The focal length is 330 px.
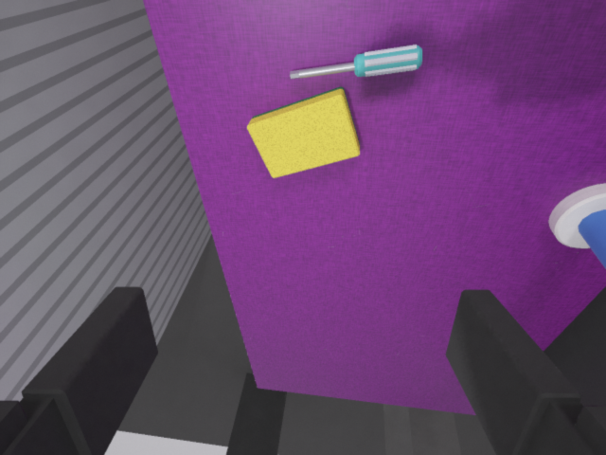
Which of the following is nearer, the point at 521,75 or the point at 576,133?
the point at 521,75

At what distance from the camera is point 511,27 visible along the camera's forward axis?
29.1 cm

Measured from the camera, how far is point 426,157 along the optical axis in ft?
1.27

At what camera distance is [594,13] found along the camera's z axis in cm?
27.8

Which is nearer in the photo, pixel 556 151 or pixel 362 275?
pixel 556 151

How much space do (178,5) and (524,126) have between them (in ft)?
1.22

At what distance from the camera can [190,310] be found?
77.21 inches

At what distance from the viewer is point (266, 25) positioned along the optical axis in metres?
0.32

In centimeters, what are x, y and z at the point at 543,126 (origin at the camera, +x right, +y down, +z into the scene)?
(25.4, -10.7, 34.5)

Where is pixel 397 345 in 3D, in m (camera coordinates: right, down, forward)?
(0.195, 0.245, 0.676)

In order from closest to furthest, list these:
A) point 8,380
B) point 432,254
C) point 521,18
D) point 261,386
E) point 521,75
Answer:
point 521,18
point 521,75
point 432,254
point 8,380
point 261,386

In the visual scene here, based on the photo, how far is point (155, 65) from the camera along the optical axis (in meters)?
0.94

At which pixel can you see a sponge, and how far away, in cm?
(306, 134), 35.7 cm

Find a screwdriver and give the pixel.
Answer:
(371, 63)

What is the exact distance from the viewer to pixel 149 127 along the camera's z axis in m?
0.93

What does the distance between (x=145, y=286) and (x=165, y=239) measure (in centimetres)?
16.5

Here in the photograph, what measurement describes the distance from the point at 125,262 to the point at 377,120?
0.77 metres

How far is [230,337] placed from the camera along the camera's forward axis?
6.981 ft

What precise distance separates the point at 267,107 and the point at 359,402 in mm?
2706
